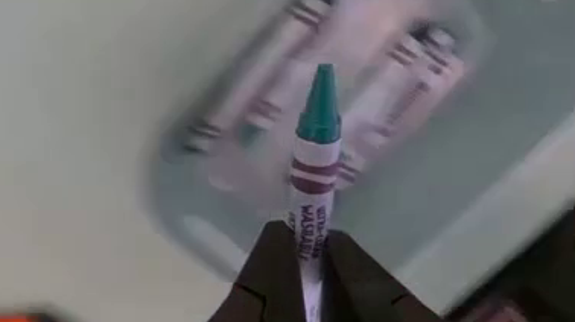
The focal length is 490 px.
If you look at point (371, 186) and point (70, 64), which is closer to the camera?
point (70, 64)

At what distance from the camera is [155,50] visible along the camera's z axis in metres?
0.166

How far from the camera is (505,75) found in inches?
8.00

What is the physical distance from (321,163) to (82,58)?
11.0cm

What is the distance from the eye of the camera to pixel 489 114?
0.209 m

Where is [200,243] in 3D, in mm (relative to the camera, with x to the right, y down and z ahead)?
(-35, 33, 193)

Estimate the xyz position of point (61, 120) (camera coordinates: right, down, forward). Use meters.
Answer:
(-0.079, -0.014, 0.167)

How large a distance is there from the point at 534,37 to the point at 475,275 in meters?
0.115

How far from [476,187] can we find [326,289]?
15.8 centimetres

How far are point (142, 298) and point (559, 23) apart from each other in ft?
0.653

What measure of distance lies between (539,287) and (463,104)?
98mm

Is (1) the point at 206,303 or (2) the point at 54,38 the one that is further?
(1) the point at 206,303

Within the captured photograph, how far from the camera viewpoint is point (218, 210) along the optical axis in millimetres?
190

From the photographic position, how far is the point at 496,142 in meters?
0.215

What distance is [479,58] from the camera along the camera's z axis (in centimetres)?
19.8

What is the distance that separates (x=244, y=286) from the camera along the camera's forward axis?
0.075 metres

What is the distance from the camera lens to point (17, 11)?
0.154 m

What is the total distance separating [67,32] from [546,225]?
9.19 inches

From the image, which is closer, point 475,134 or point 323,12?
point 323,12

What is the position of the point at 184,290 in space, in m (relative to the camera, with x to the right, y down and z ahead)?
(-0.042, 0.053, 0.199)

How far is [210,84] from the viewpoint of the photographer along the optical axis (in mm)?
173
